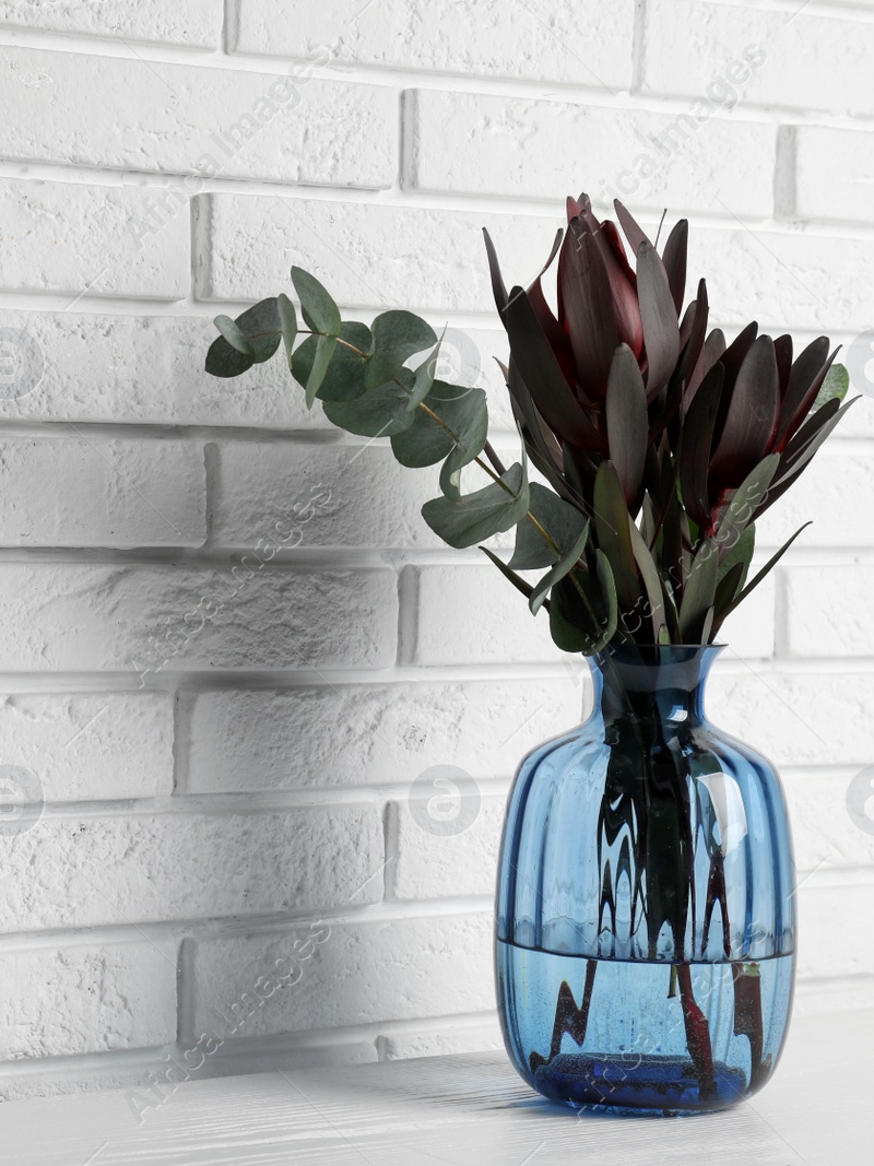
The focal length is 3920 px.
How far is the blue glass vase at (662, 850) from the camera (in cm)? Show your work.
Endpoints: (645, 647), (645, 1110)
True size: about 20.4 cm
Size in pixels = 1110 - 647 = 463 px
Distance from the camera = focal length * true size / size in pixels = 3920 * 20.4 / 463 = 172.7 cm
